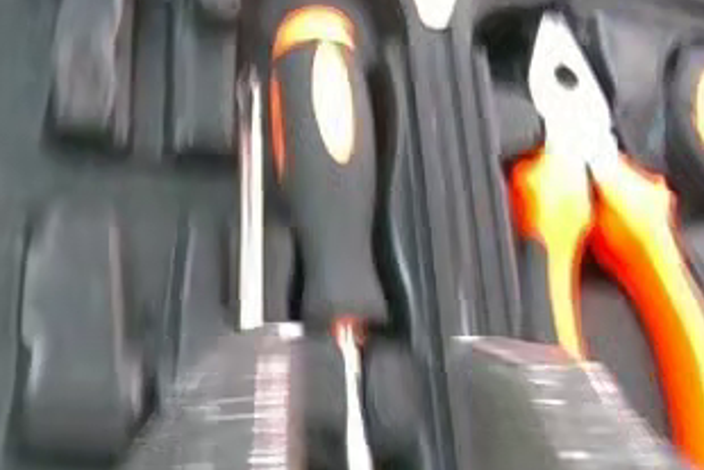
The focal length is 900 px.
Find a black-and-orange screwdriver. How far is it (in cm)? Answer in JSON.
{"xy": [319, 98], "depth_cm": 20.4}
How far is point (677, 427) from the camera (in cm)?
19.0
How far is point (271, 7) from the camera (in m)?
0.220
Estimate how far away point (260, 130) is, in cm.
20.6
